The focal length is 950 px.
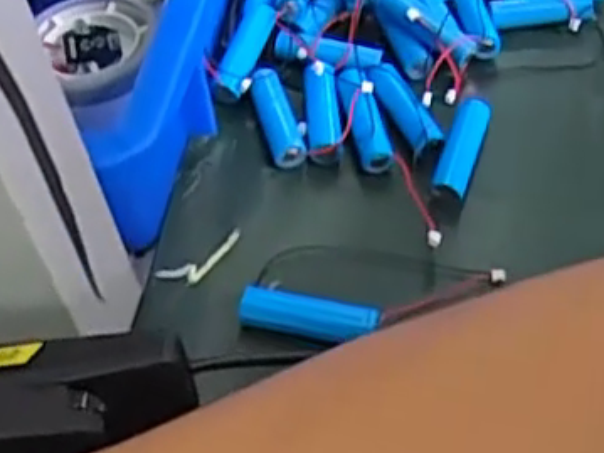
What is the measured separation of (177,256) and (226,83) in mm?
80

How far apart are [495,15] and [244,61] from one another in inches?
4.79

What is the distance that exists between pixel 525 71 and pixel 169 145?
0.165m

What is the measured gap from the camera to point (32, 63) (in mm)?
252

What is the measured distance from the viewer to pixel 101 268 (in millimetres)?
313

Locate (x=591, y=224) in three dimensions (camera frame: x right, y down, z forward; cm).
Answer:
(11.2, -0.1, 36.4)

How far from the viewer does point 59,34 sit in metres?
0.382

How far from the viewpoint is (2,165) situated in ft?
0.803

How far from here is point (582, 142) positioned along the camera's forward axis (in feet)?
1.302

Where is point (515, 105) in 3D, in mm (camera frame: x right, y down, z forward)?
(94, -54, 413)

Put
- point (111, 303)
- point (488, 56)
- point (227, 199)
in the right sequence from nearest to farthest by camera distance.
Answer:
point (111, 303), point (227, 199), point (488, 56)

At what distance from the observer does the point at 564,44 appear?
0.435 meters

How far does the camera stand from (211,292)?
14.25 inches

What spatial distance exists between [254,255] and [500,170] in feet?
0.344

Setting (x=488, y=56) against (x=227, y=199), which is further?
(x=488, y=56)

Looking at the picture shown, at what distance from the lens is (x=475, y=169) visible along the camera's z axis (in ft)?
1.260

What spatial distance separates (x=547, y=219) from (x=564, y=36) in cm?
11.5

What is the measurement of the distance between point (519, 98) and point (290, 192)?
0.112 meters

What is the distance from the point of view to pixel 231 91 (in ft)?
1.337

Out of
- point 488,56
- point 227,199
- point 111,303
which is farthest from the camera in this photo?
point 488,56

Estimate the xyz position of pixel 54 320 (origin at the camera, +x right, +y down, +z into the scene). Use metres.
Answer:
(-0.074, 0.027, 0.296)
